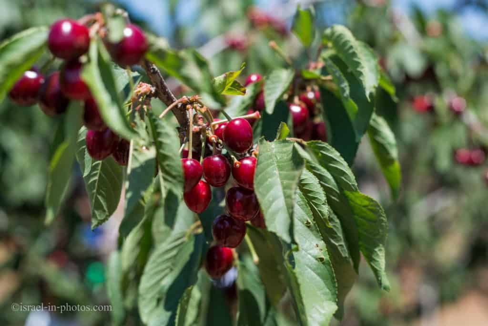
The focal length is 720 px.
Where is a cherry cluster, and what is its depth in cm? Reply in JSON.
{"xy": [75, 86], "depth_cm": 37.3}
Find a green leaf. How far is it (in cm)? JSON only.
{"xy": [63, 163], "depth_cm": 39.5}
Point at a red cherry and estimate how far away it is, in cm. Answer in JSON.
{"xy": [53, 96], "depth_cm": 39.4}
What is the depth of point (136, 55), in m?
0.379
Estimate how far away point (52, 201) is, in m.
0.402
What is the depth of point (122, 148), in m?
0.436
